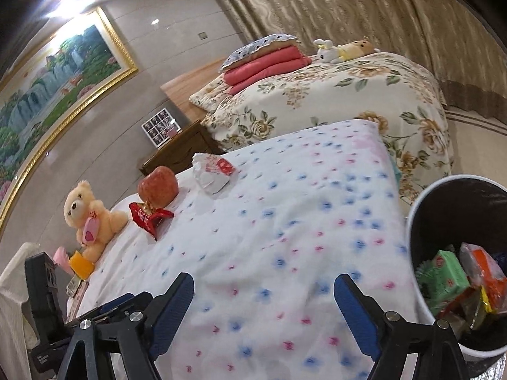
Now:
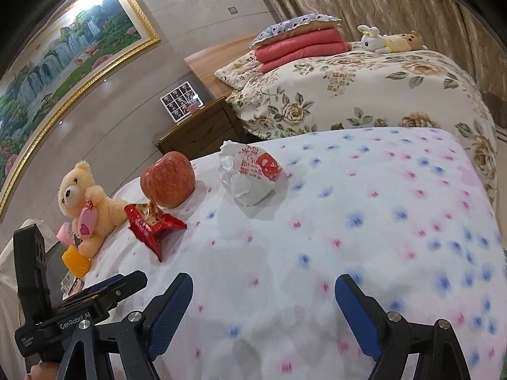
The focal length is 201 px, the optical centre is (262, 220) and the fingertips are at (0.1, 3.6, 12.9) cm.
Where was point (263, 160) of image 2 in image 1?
[221, 163]
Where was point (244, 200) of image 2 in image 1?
[210, 189]
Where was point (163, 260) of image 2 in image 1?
[158, 239]
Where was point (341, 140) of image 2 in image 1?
[275, 143]
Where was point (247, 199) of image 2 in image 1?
[212, 188]
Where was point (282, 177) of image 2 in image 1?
[235, 173]
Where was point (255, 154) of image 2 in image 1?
[215, 159]
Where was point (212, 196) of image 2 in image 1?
[191, 194]
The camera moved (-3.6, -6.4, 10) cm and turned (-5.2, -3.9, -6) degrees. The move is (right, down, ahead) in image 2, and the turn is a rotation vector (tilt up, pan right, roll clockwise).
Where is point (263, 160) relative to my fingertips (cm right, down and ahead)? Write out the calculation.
In image 1: (221, 163)
Lens distortion: too large to triangulate
Depth: about 21.2 cm
Right of the camera: about 0.1 cm
Down from the camera: about -6.6 cm
Offset = (right, down, depth) - fingertips = (0.1, -6.6, 21.2) - (0.1, 3.6, 12.9) = (0.0, -10.2, 8.3) cm
Is that point where the fingertips would close? no
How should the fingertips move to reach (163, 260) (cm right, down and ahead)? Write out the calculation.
In image 1: (158, 239)
Lens distortion: too large to triangulate
Depth: about 22.4 cm
Right of the camera: about -12.2 cm
Down from the camera: about 4.9 cm
Offset = (right, down, depth) - fingertips = (-12.2, 4.9, 22.4) - (0.1, 3.6, 12.9) = (-12.3, 1.3, 9.5) cm
Is that point where the fingertips would close? no
